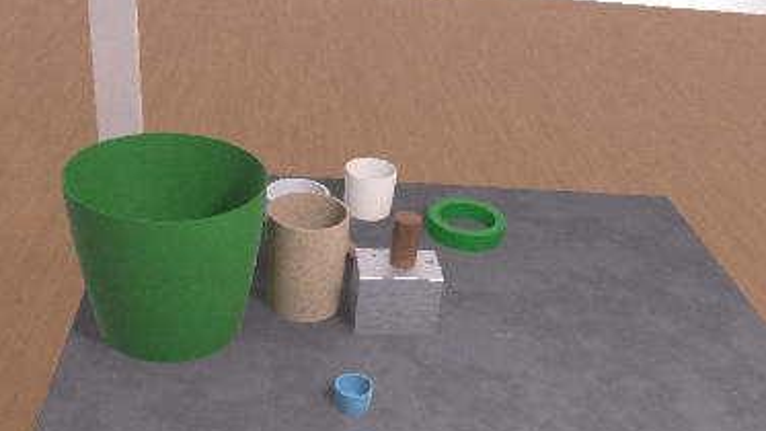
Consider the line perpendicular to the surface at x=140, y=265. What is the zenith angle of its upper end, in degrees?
84
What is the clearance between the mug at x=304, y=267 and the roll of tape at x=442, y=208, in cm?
18.9
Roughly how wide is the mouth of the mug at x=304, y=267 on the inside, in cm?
8.1
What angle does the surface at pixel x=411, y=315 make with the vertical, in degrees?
0
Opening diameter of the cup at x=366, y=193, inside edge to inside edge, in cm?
6.4
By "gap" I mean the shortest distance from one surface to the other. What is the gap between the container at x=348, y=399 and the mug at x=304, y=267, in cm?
12.2
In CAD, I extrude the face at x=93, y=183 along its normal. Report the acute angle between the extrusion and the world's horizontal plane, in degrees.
5
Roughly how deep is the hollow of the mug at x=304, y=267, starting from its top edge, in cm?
11.2
